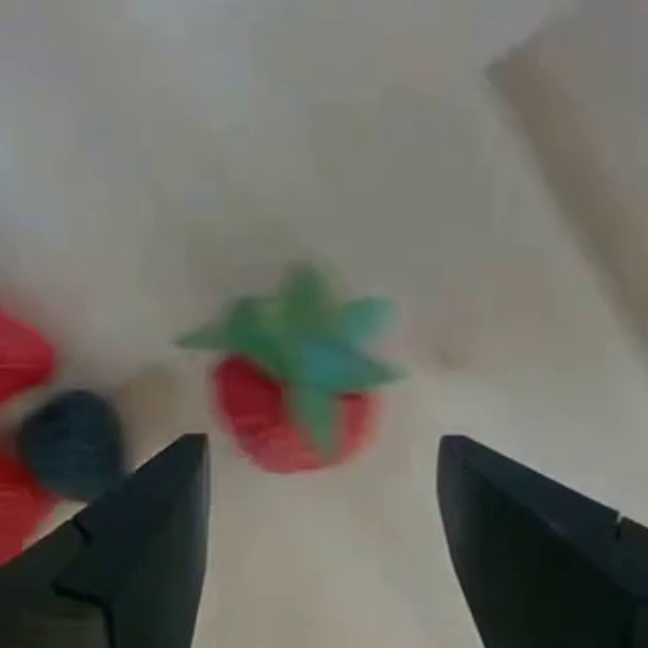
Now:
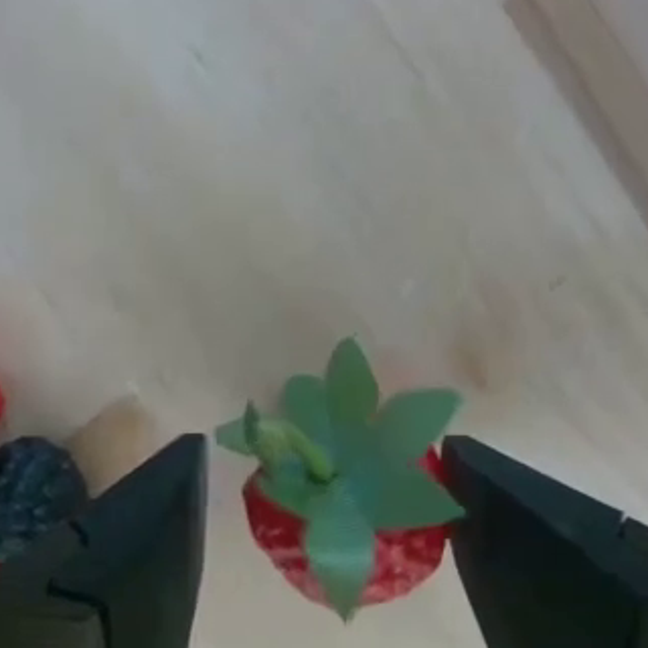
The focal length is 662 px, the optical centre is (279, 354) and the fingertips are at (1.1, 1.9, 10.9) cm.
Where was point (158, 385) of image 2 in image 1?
[182, 353]
